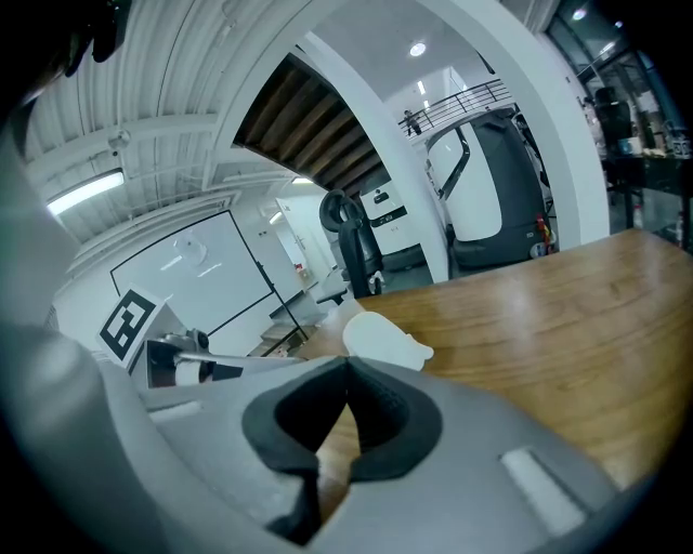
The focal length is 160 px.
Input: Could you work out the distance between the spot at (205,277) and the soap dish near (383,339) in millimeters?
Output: 1452
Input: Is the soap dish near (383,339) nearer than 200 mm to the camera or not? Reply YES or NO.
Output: NO
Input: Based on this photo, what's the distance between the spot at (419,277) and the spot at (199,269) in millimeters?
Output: 1920
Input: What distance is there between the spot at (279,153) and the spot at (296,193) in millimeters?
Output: 1611
